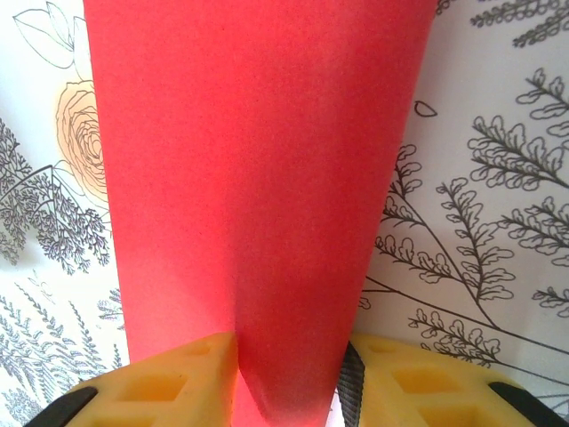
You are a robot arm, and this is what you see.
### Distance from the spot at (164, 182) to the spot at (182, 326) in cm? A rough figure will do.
~5 centimeters

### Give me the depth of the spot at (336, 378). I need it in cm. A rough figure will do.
~9 centimeters

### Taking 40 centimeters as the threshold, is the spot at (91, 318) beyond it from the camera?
Nope

